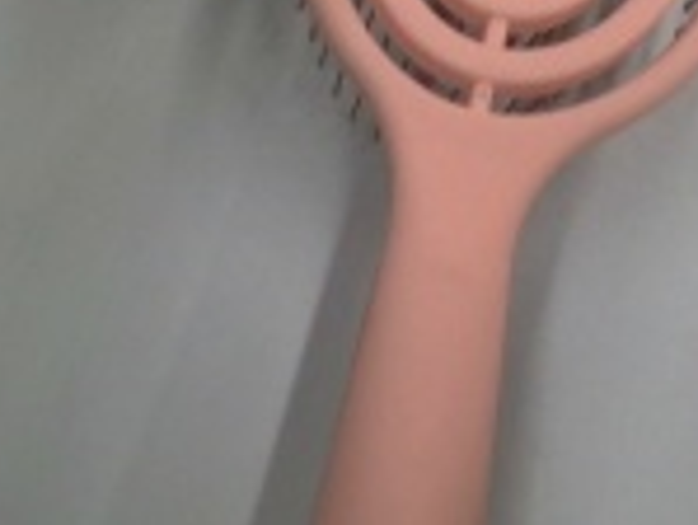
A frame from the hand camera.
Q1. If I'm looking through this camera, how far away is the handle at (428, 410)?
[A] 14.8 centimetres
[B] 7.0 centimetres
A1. A

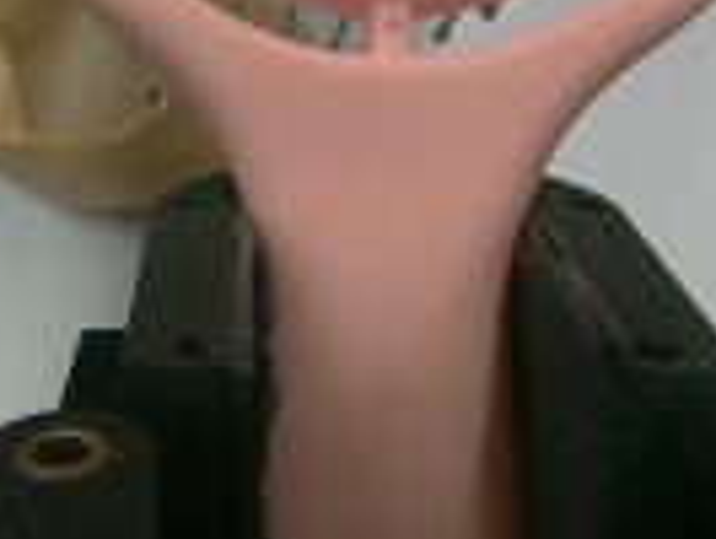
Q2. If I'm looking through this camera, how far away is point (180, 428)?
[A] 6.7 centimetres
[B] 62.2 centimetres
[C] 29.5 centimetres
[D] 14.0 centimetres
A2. A

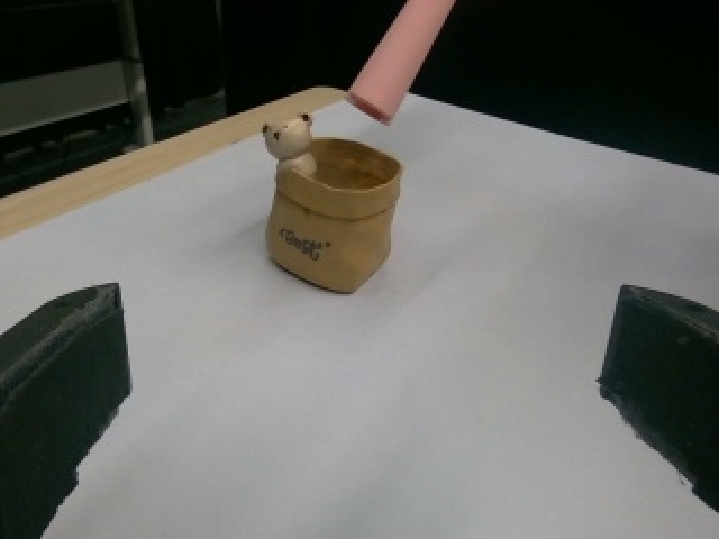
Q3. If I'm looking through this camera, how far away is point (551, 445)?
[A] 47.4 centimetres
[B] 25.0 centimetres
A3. B

